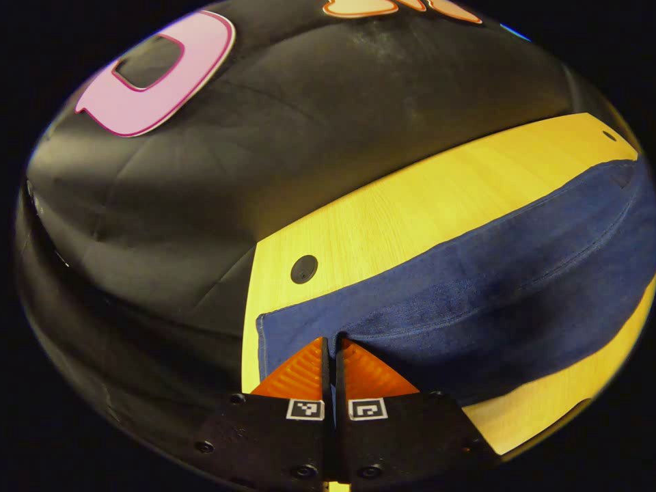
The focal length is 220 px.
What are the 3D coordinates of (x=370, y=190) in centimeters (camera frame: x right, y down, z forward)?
(7.4, -11.0, 36.8)

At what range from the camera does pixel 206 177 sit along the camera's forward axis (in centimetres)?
31.2

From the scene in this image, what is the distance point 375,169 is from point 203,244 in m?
0.387

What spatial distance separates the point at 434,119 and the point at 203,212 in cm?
45.5

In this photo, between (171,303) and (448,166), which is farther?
(171,303)

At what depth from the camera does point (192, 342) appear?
511 mm

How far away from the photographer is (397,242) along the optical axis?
0.274 m

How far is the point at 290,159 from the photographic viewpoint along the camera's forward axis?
32.0 centimetres

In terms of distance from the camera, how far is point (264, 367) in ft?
0.817

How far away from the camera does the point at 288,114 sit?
25.3cm

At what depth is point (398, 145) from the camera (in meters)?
0.315

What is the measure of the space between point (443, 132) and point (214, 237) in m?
0.498

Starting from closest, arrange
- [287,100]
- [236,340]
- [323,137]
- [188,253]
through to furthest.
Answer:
[287,100], [323,137], [188,253], [236,340]

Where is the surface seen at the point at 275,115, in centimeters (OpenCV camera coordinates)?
(-7.6, -20.9, 25.0)

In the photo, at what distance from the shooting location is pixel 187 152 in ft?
0.871

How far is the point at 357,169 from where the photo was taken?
1.158 feet

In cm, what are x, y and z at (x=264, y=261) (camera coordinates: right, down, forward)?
(-12.2, 3.3, 40.8)

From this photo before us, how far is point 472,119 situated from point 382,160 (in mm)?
202

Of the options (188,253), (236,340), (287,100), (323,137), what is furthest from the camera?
(236,340)

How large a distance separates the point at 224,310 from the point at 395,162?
59.8cm

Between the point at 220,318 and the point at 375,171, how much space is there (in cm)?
60.8

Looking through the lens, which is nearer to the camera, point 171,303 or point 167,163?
point 167,163
